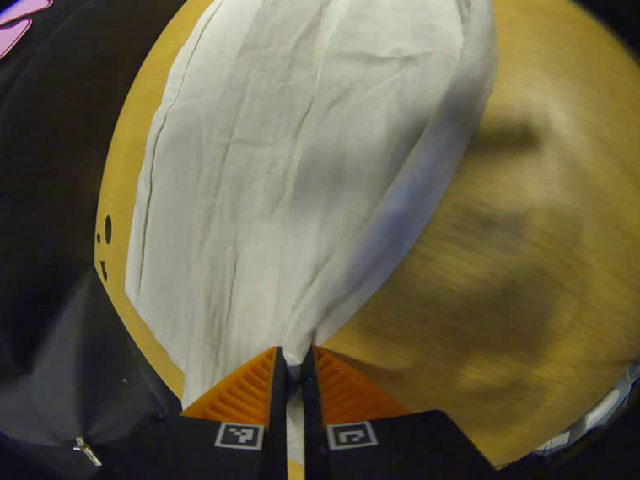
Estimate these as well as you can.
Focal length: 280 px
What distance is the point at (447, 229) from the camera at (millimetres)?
about 101 mm
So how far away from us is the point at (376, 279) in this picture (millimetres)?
about 118 mm
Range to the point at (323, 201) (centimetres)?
about 12.9 cm
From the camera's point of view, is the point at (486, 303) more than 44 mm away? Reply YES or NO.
YES
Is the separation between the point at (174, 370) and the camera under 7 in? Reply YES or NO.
NO
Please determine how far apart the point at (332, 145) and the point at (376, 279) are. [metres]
about 0.075 m
